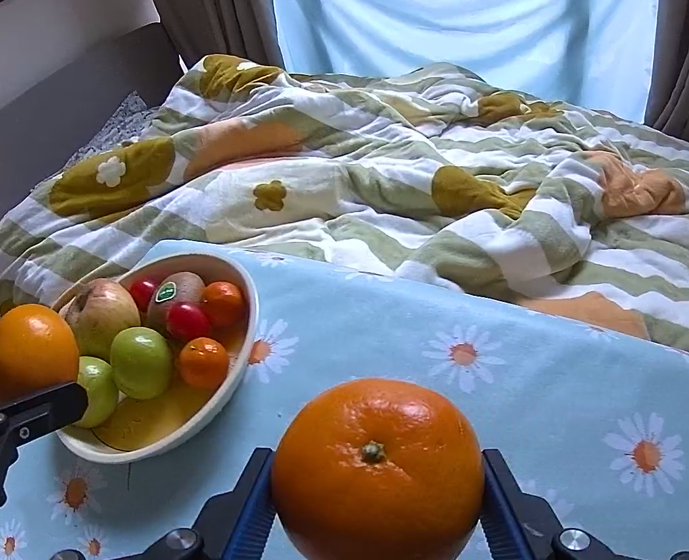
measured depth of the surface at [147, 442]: 25.6 cm
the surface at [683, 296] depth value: 45.7 cm
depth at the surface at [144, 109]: 127.6 cm
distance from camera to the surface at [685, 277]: 50.4 cm
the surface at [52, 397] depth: 13.5 cm
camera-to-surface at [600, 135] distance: 80.0 cm
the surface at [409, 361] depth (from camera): 27.7 cm
